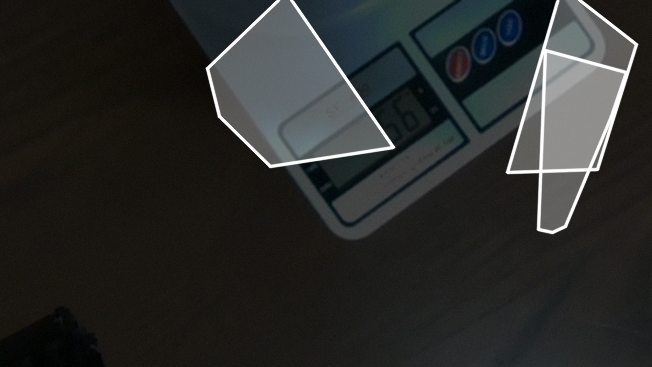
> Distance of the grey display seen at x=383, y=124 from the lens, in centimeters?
29cm
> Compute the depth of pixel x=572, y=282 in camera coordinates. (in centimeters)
30cm
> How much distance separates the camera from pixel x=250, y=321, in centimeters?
31cm
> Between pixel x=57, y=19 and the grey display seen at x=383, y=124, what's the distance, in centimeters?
17cm
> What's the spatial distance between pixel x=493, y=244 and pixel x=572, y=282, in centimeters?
4cm
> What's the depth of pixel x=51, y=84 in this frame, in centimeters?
33cm
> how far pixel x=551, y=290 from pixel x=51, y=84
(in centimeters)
26cm
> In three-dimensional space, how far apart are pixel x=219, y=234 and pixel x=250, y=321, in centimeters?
4cm
